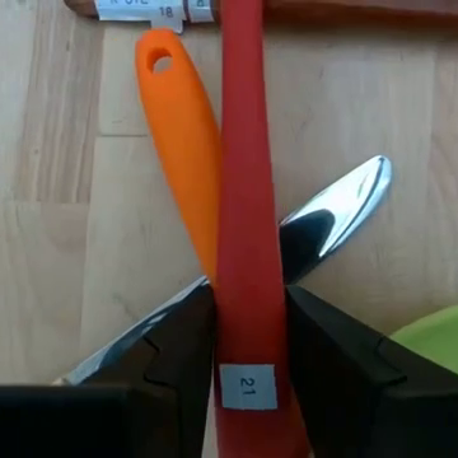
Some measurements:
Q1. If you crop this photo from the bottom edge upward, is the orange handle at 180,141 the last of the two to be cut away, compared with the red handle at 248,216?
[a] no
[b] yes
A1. b

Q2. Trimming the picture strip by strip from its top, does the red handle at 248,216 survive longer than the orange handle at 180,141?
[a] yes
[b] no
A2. a

